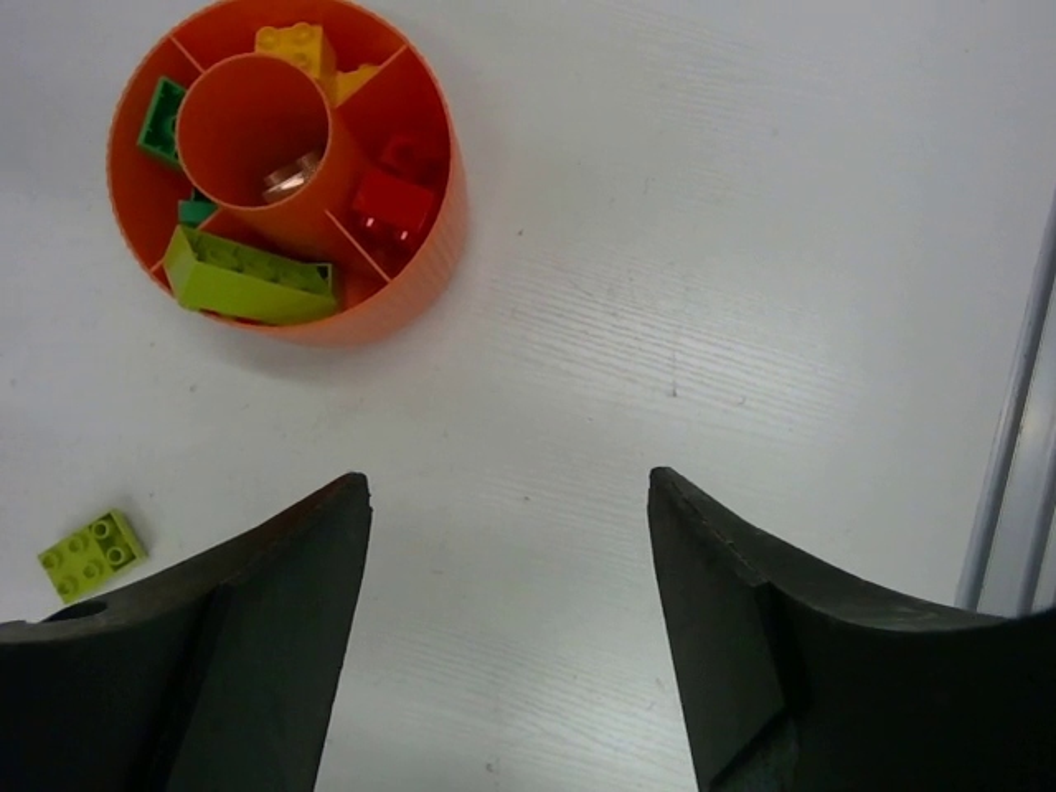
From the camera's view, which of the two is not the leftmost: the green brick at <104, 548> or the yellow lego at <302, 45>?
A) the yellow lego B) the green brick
A
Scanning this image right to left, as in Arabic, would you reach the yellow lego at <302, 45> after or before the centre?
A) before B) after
B
